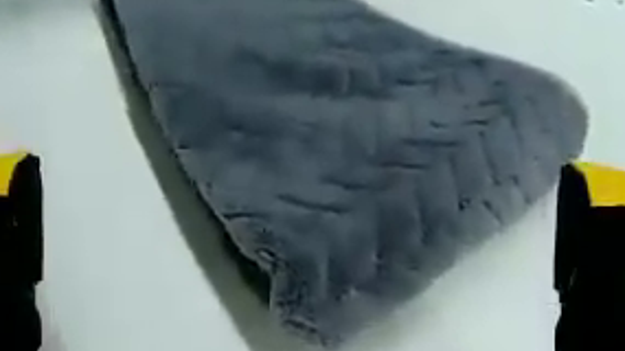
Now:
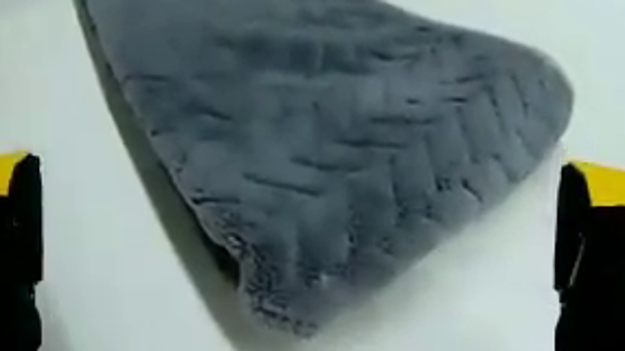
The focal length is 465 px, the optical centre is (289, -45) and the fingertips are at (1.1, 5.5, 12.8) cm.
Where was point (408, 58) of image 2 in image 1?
[430, 82]
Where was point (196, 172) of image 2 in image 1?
[226, 187]
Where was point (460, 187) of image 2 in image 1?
[481, 207]
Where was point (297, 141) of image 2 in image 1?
[325, 161]
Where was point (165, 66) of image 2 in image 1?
[192, 82]
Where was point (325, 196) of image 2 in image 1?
[353, 214]
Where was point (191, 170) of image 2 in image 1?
[221, 185]
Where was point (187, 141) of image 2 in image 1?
[216, 156]
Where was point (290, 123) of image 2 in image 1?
[319, 144]
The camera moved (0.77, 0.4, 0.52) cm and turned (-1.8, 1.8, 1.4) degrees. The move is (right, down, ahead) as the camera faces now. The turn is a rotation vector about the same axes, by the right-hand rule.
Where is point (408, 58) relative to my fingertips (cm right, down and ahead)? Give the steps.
Same point in image 1: (430, 82)
Lens distortion: too large to triangulate
Depth ≈ 21.6 cm
Right of the camera ≈ 5.8 cm
Down from the camera ≈ 5.0 cm
From the fingertips = (right, down, depth) - fingertips = (5.8, 5.0, 21.6) - (1.1, 5.5, 12.8) = (4.7, -0.5, 8.8) cm
Between the fingers? no
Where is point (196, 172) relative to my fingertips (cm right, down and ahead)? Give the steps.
Same point in image 1: (226, 187)
Lens distortion: too large to triangulate
Depth ≈ 15.3 cm
Right of the camera ≈ -3.4 cm
Down from the camera ≈ 7.9 cm
From the fingertips = (right, down, depth) - fingertips = (-3.4, 7.9, 15.3) - (1.1, 5.5, 12.8) = (-4.5, 2.4, 2.5) cm
Between the fingers? no
